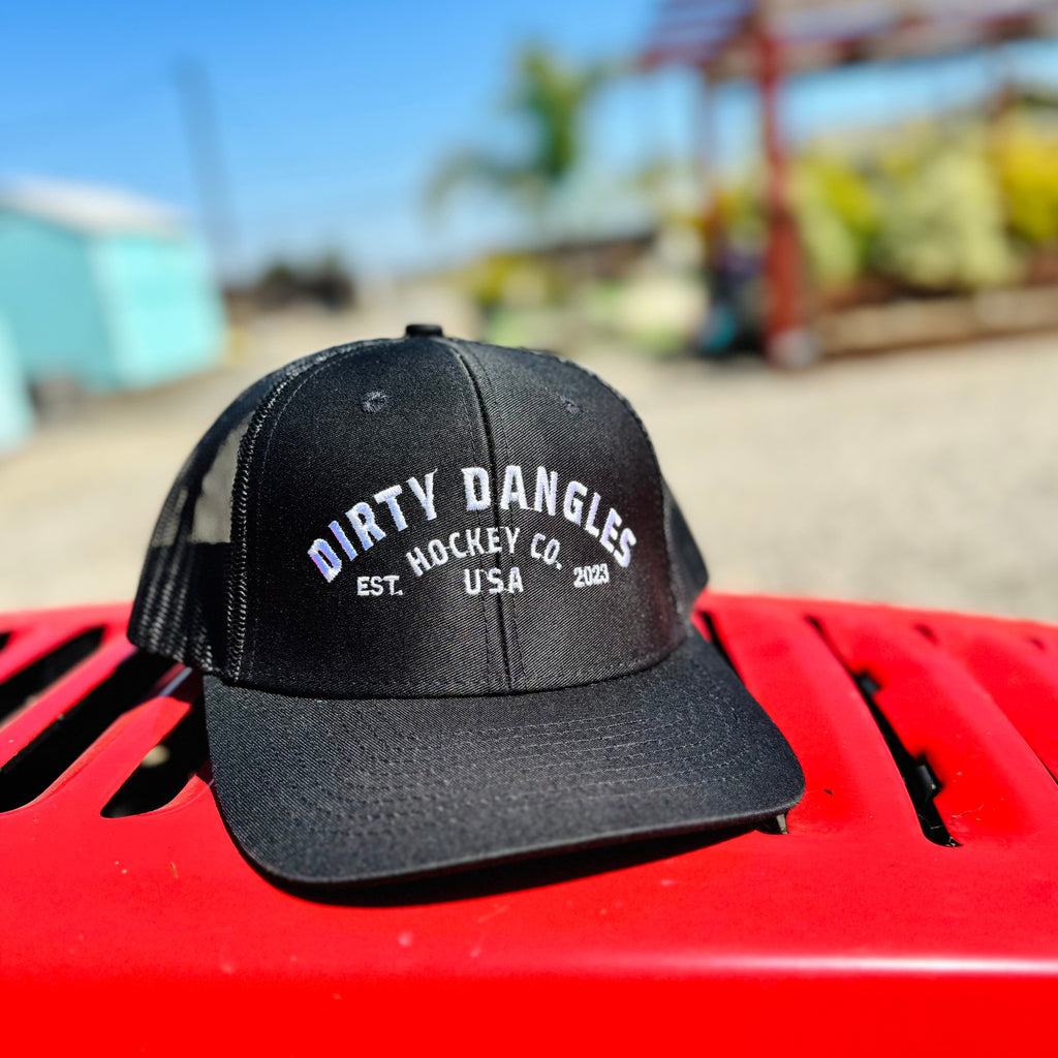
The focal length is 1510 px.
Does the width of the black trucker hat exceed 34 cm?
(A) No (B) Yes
A
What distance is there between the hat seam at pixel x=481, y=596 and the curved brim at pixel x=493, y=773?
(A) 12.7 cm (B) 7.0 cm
B
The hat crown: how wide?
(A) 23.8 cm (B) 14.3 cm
B
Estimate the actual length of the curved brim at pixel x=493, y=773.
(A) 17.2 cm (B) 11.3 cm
A
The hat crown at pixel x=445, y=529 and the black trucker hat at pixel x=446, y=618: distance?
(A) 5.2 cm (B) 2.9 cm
B
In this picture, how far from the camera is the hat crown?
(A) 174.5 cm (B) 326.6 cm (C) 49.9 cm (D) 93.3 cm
C
